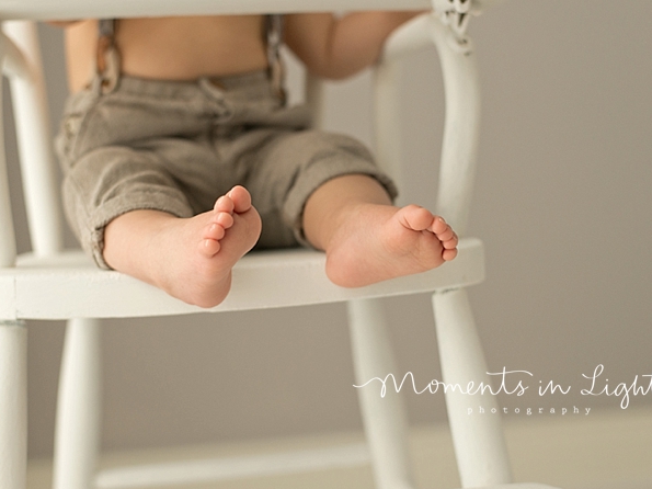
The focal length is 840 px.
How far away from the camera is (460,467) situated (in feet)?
1.98

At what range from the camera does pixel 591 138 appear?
1.26 m

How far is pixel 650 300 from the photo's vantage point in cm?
127

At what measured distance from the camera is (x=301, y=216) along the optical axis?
66 cm

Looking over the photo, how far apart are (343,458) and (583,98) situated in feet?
2.23

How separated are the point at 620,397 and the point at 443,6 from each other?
0.93 meters

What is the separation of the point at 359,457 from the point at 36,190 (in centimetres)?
43

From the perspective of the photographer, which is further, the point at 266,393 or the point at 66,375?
the point at 266,393

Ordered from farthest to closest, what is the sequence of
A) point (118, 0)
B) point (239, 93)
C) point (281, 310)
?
point (281, 310) → point (239, 93) → point (118, 0)

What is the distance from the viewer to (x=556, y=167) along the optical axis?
126 centimetres

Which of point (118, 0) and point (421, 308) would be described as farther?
point (421, 308)

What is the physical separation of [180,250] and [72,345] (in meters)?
0.40

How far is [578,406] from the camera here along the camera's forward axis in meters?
1.28

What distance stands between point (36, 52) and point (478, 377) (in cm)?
60

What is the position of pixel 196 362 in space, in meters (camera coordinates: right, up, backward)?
(-0.19, -0.17, -1.22)

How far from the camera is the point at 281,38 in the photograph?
2.86 feet

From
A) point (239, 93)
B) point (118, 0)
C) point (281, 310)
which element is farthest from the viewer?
point (281, 310)

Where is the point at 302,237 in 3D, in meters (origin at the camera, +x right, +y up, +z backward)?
(-0.02, 0.01, -0.67)

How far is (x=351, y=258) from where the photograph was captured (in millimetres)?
530

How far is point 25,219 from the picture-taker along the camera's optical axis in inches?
45.5

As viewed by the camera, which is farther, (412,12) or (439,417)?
(439,417)

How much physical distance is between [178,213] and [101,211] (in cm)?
5

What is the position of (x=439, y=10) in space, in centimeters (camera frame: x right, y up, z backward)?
(8, 16, -59)
